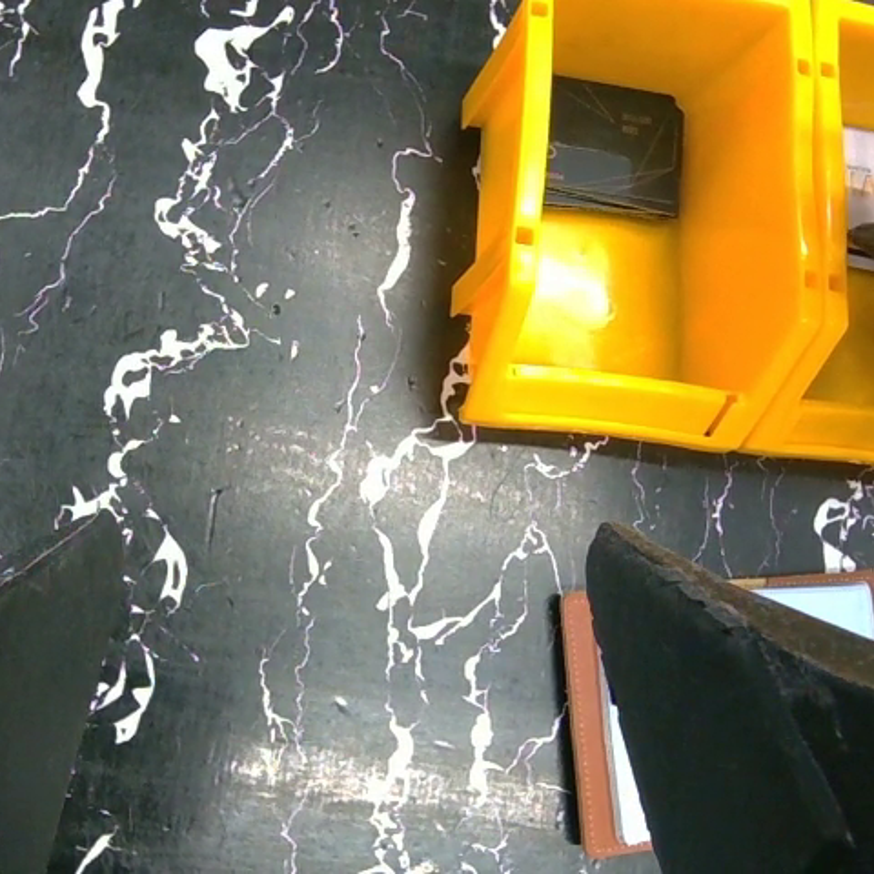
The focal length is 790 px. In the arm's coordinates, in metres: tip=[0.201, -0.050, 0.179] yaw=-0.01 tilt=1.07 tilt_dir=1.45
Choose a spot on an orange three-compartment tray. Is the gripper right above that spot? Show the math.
Orange three-compartment tray: pixel (623, 346)
Going straight down, the gripper lands at: (269, 563)
Offset right in the picture ≈ 0.156 m
Offset up in the picture ≈ 0.098 m
Picture right, in the arm's axes = (cos(yaw), sin(yaw)) = (cos(-0.01), sin(-0.01)) = (1.000, -0.010)
Picture up, in the arm's axes = (-sin(yaw), cos(yaw)) = (0.010, 1.000)
Move = offset right × picture right + offset up × picture up = 0.156 × (1.000, -0.010) + 0.098 × (0.010, 1.000) = (0.157, 0.096) m
Target = tip + move = (0.201, -0.050) + (0.157, 0.096) = (0.358, 0.046) m
Distance to move = √(0.157² + 0.096²) = 0.184 m
Lined up (within 0.02 m)? 0.184 ≥ 0.02, so no
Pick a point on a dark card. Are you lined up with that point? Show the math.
Dark card: pixel (610, 150)
Going straight down, the gripper lands at: (269, 563)
Offset right in the picture ≈ 0.147 m
Offset up in the picture ≈ 0.184 m
Picture right, in the arm's axes = (cos(yaw), sin(yaw)) = (cos(-0.01), sin(-0.01)) = (1.000, -0.010)
Picture up, in the arm's axes = (-sin(yaw), cos(yaw)) = (0.010, 1.000)
Move = offset right × picture right + offset up × picture up = 0.147 × (1.000, -0.010) + 0.184 × (0.010, 1.000) = (0.149, 0.183) m
Target = tip + move = (0.201, -0.050) + (0.149, 0.183) = (0.350, 0.133) m
Distance to move = √(0.149² + 0.183²) = 0.236 m
Lined up (within 0.02 m)? 0.236 ≥ 0.02, so no
